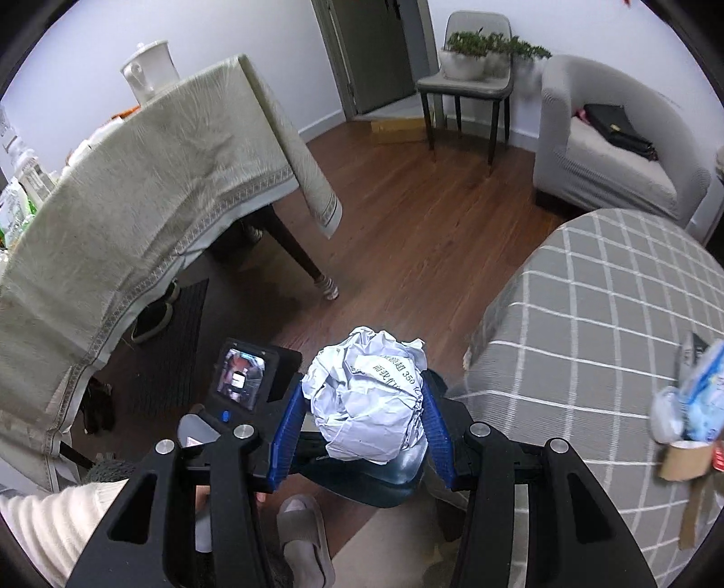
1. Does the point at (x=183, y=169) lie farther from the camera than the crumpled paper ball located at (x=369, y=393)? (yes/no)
yes
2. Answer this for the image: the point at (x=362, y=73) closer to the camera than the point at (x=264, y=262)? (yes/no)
no
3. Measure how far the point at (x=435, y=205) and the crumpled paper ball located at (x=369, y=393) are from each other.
1082 millimetres
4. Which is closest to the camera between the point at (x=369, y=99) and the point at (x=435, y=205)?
the point at (x=435, y=205)
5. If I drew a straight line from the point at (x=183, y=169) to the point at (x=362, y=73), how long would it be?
2177 millimetres
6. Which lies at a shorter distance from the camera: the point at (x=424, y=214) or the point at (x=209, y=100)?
the point at (x=209, y=100)
